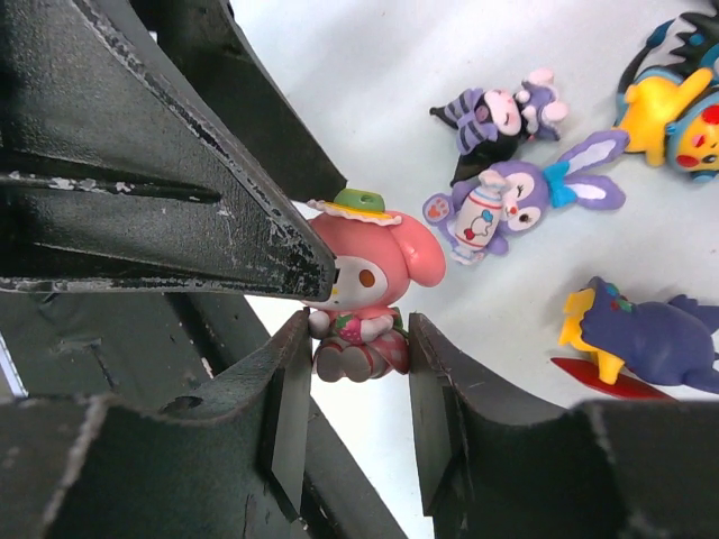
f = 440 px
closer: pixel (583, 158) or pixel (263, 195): pixel (263, 195)
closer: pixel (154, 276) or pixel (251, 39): pixel (154, 276)
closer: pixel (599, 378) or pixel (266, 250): pixel (266, 250)
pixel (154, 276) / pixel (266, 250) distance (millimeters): 26
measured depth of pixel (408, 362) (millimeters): 137
